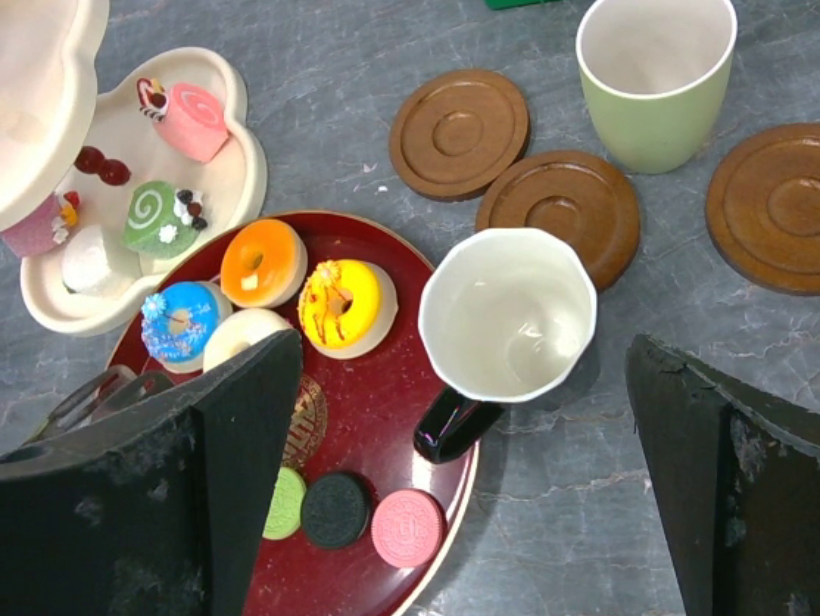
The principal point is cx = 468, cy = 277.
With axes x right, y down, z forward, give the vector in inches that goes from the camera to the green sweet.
(-10.0, -2.4, 18.2)
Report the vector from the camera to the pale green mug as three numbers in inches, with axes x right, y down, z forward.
(4.5, -5.7, 13.7)
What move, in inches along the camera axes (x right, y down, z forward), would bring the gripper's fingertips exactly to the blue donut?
(-7.9, 0.1, 10.7)
